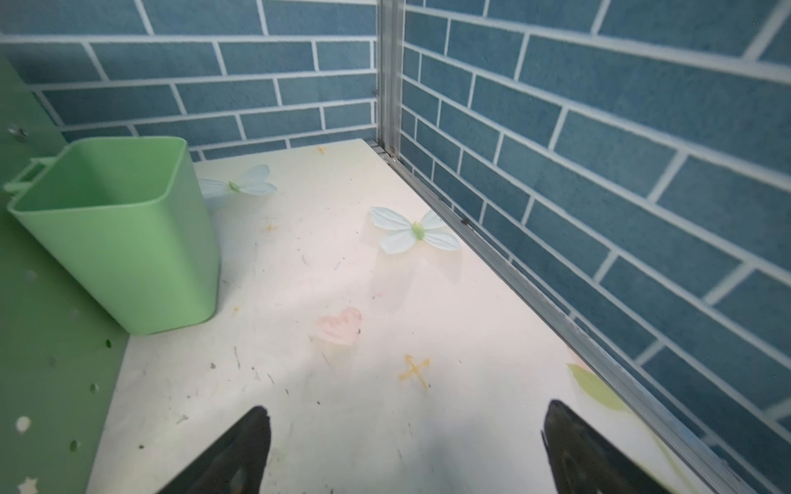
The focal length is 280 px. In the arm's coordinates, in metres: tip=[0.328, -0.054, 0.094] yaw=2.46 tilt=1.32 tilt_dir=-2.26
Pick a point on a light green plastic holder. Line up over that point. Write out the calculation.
Light green plastic holder: at (138, 206)
Going straight down, the gripper lands at: (393, 487)
Error right in the picture ~ -0.136 m
Error up in the picture ~ 0.089 m
Picture right, in the arm's axes = (cos(yaw), sin(yaw)) = (cos(2.46), sin(2.46)) = (-0.777, 0.630)
Picture up, in the arm's axes = (-sin(yaw), cos(yaw)) = (-0.630, -0.777)
Move = error right * picture right + error up * picture up = -0.136 * (-0.777, 0.630) + 0.089 * (-0.630, -0.777) = (0.050, -0.155) m
New position = tip + move = (0.328, -0.054) + (0.050, -0.155) = (0.378, -0.209) m
Distance to move = sqrt(0.050**2 + (-0.155)**2) = 0.163 m
Lined up already (within 0.02 m)? 0.163 >= 0.02, so no
